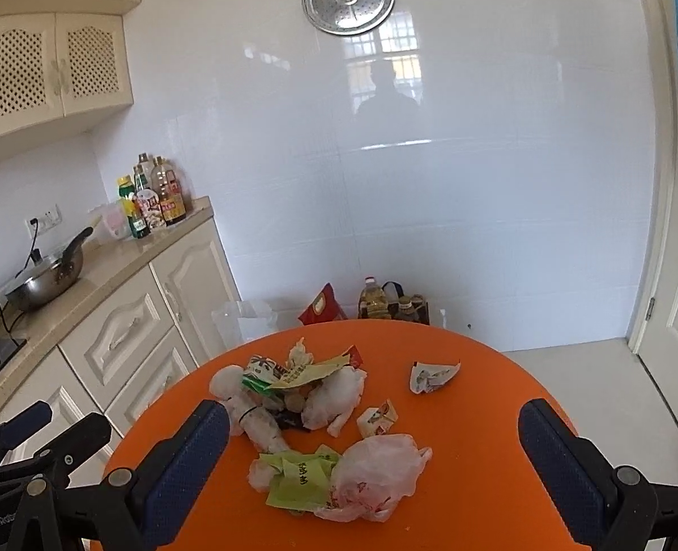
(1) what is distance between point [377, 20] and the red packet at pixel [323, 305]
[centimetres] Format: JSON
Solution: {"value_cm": 104.3}
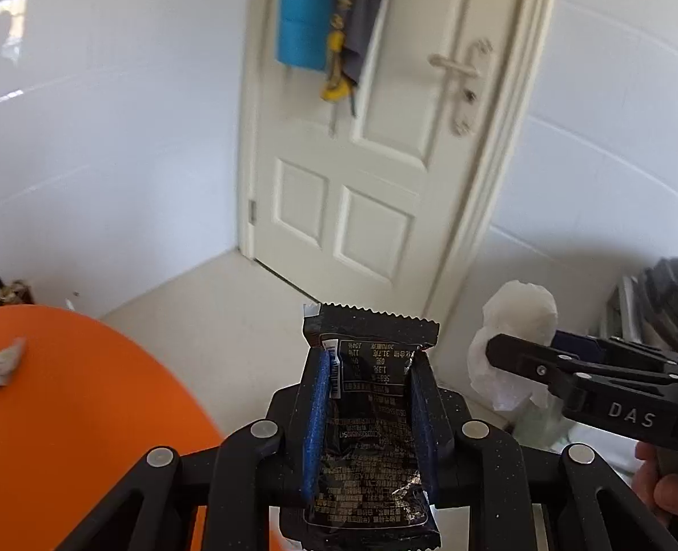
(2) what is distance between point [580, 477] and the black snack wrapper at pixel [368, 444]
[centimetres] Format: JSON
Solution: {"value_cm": 6.2}
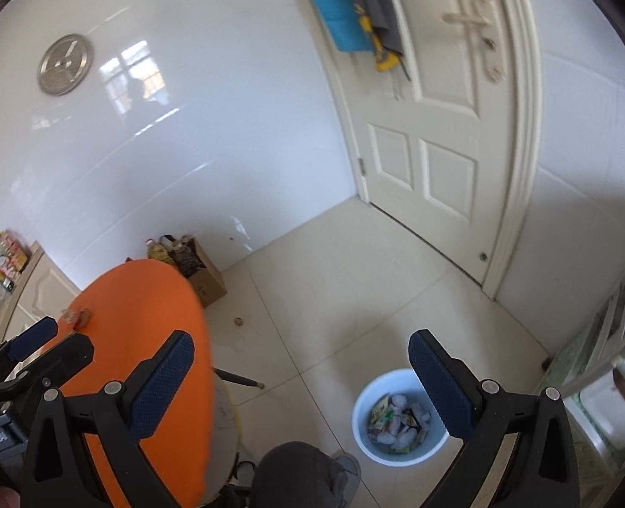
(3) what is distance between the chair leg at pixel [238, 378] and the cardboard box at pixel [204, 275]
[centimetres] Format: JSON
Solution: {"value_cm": 59.8}
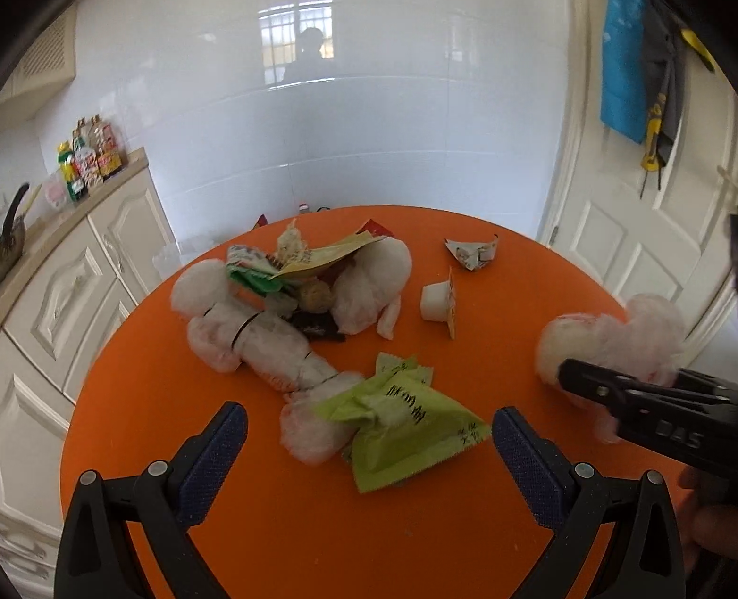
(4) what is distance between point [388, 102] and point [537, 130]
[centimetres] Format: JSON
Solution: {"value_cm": 62.0}
